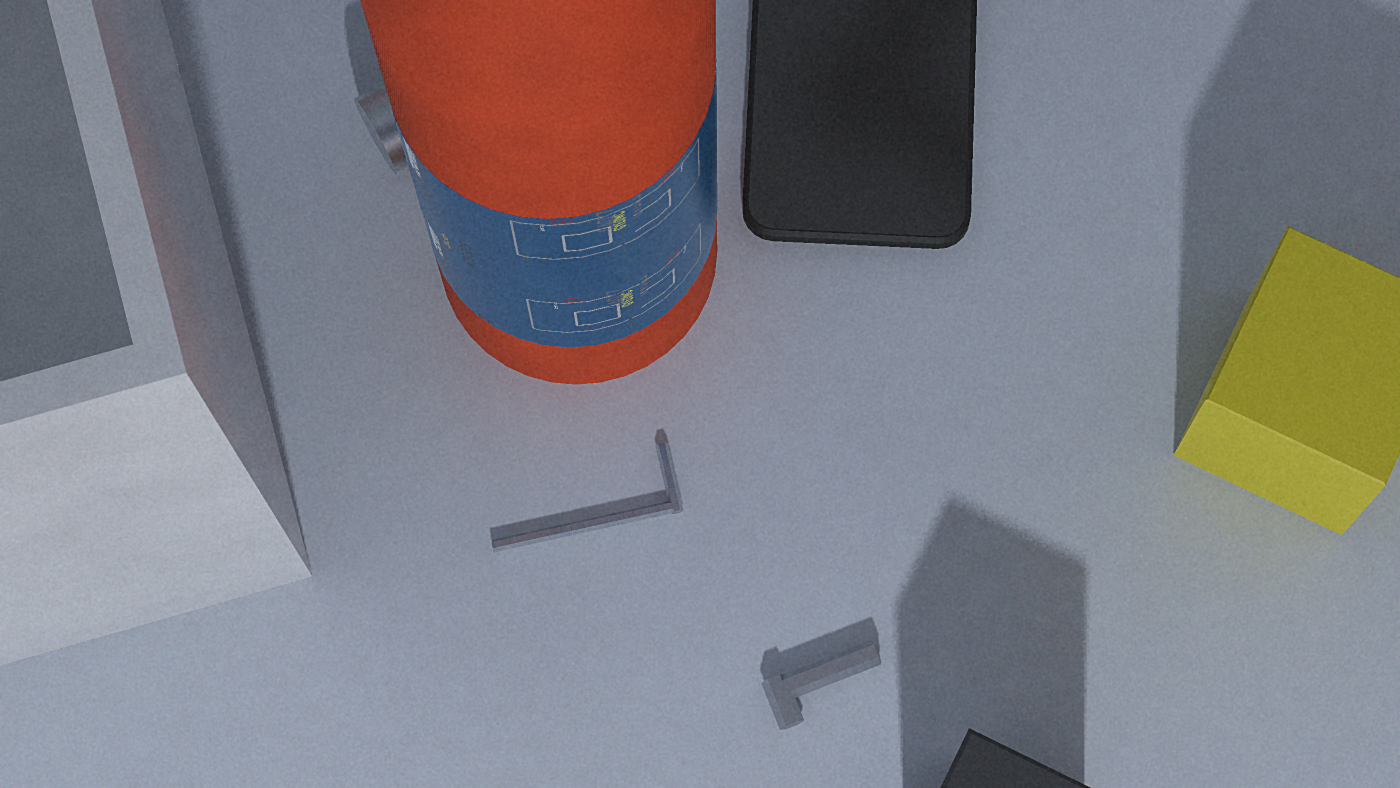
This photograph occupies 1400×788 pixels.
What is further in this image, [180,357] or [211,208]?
[211,208]

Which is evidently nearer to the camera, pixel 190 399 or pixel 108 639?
pixel 190 399

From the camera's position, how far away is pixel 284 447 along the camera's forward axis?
91.2cm

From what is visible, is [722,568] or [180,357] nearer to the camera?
[180,357]

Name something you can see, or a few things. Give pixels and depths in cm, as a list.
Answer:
- hex key [815, 679]: 88.4 cm

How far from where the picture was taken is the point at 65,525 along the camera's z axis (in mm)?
777

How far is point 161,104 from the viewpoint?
83.8cm

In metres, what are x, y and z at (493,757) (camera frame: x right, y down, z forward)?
(-0.062, 0.110, 0.885)

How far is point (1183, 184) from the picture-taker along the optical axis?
93.4cm

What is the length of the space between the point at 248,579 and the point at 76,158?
0.155 metres

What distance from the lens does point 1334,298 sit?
858mm

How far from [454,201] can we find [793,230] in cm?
17.1

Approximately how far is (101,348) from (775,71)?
0.230 meters

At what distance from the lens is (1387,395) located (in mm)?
849

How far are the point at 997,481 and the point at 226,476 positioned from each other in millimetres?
254

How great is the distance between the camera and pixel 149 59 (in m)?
0.841

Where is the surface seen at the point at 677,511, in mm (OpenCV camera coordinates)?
(-7, 36, 903)

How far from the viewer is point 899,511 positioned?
35.64 inches
